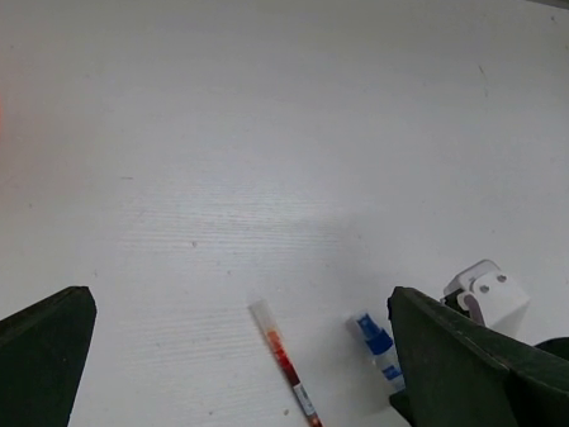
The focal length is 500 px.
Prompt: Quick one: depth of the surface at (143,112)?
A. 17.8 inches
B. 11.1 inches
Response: A. 17.8 inches

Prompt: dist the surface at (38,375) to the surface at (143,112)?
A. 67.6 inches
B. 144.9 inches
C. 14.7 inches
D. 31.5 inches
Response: C. 14.7 inches

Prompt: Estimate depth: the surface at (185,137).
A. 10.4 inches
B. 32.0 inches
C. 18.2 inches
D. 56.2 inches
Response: C. 18.2 inches

